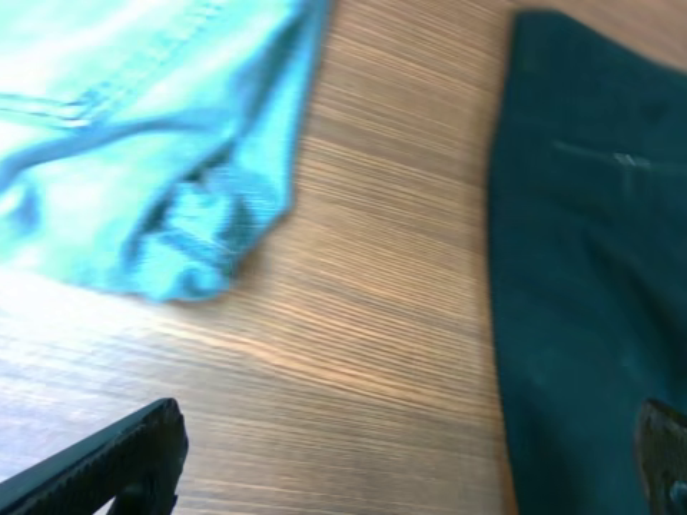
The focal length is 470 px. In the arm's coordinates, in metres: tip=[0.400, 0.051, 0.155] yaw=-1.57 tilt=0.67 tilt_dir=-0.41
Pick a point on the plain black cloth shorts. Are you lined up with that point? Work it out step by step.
Plain black cloth shorts: pixel (680, 180)
Spot straight below the gripper: (318, 363)
Gap right in the picture ≈ 0.264 m
Gap up in the picture ≈ 0.132 m
Picture right, in the arm's axes = (cos(yaw), sin(yaw)) = (cos(-1.57), sin(-1.57)) = (0.001, -1.000)
Picture up, in the arm's axes = (-sin(yaw), cos(yaw)) = (1.000, 0.001)
Move = gap right × picture right + gap up × picture up = 0.264 × (0.001, -1.000) + 0.132 × (1.000, 0.001) = (0.132, -0.264) m
New position = tip + move = (0.400, 0.051) + (0.132, -0.264) = (0.532, -0.213) m
Length of the move = √(0.132² + (-0.264)²) = 0.295 m
Lined up (within 0.02 m)? 0.295 ≥ 0.02, so no
